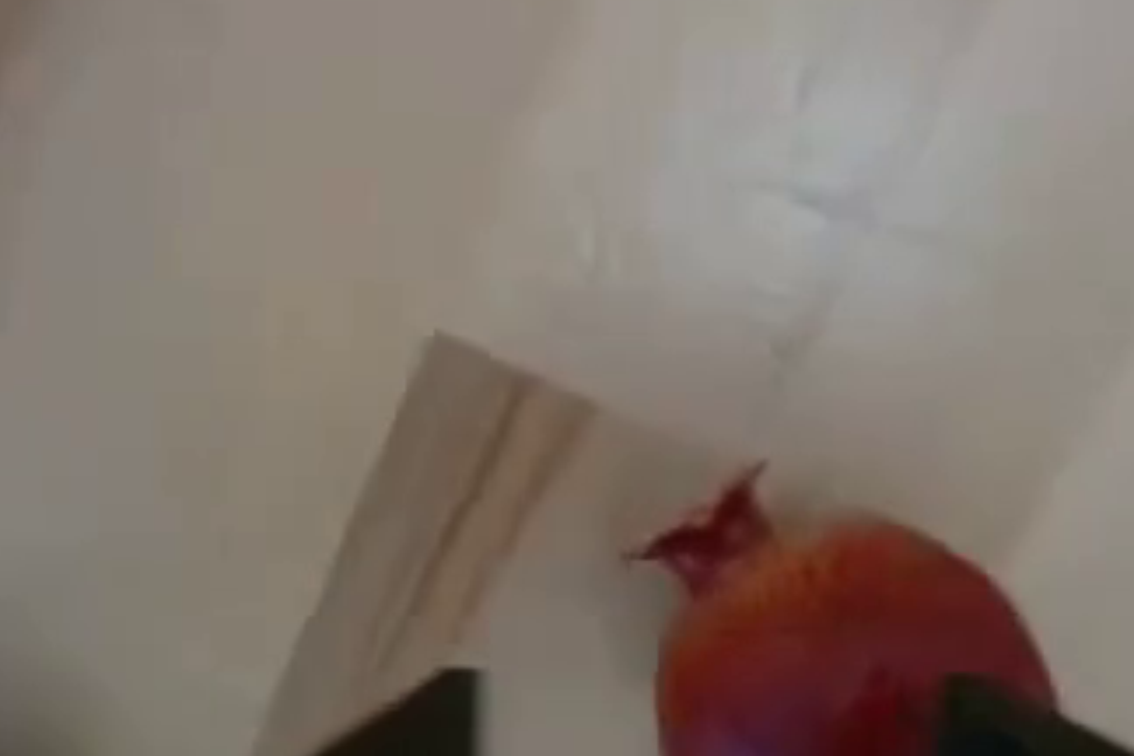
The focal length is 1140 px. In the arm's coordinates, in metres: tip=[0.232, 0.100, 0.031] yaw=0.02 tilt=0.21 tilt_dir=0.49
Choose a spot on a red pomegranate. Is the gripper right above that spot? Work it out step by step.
Red pomegranate: at (831, 624)
Where the gripper would land: (668, 643)
Gap right in the picture ≈ 0.016 m
Gap up in the picture ≈ 0.004 m
Picture right, in the arm's axes = (cos(yaw), sin(yaw)) = (cos(0.02), sin(0.02)) = (1.000, 0.020)
Picture up, in the arm's axes = (-sin(yaw), cos(yaw)) = (-0.020, 1.000)
Move = gap right · picture right + gap up · picture up = 0.016 · (1.000, 0.020) + 0.004 · (-0.020, 1.000) = (0.016, 0.004) m
Target = tip + move = (0.232, 0.100) + (0.016, 0.004) = (0.248, 0.104) m
Length of the move = √(0.016² + 0.004²) = 0.016 m
Lined up (within 0.02 m)? 0.016 < 0.02, so yes
